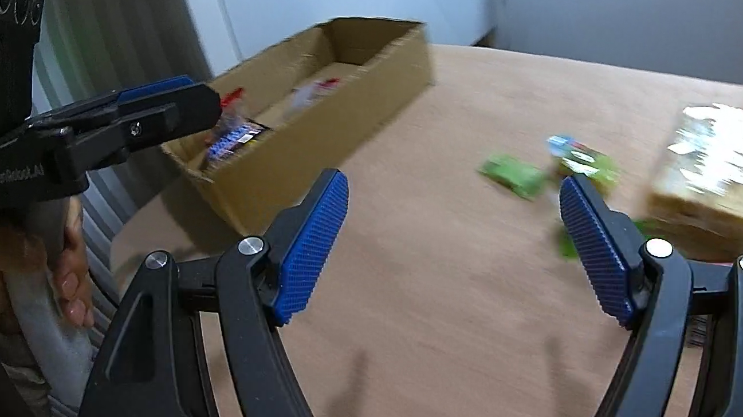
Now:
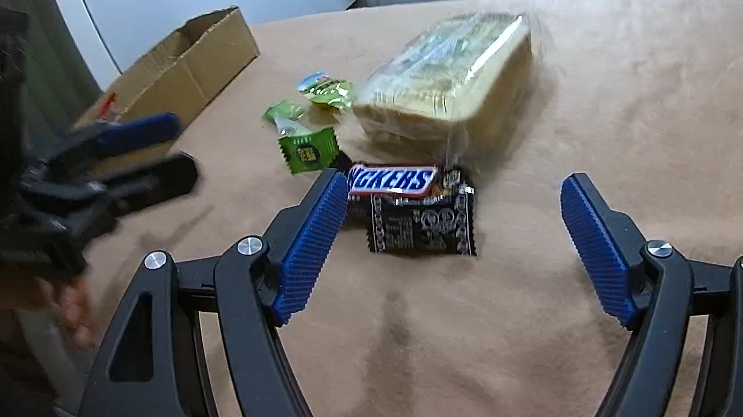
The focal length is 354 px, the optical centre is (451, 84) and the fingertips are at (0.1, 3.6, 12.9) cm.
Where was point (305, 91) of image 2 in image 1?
[565, 158]
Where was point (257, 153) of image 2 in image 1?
[493, 222]
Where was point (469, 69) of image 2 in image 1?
out of view
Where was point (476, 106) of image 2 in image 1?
out of view
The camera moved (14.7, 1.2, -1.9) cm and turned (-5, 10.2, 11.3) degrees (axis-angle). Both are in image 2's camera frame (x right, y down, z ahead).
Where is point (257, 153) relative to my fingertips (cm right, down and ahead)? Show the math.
Match in image 1: (493, 222)
Lens distortion: too large to triangulate
Depth by eye ≈ 22.9 cm
Right of the camera ≈ -14.3 cm
Down from the camera ≈ 5.1 cm
Offset = (right, down, depth) − fingertips = (-14.3, 5.1, 22.9) − (0.1, 3.6, 12.9) = (-14.4, 1.5, 10.0) cm
Would the fingertips close on that exact spot? no
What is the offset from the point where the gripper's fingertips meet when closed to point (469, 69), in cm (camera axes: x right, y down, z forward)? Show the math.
Match in image 1: out of view, so can't triangulate
Depth by eye ≈ 19.5 cm
Right of the camera = (x − centre x) × depth / focal length = (469 − 451) × 19.5 / 354 = 1.0 cm
Down from the camera = (y − centre y) × depth / focal length = (69 − 84) × 19.5 / 354 = -0.8 cm
Offset = (right, down, depth) − fingertips = (1.0, -0.8, 19.5) − (0.1, 3.6, 12.9) = (0.9, -4.4, 6.6) cm
Would the fingertips close on that exact spot? no
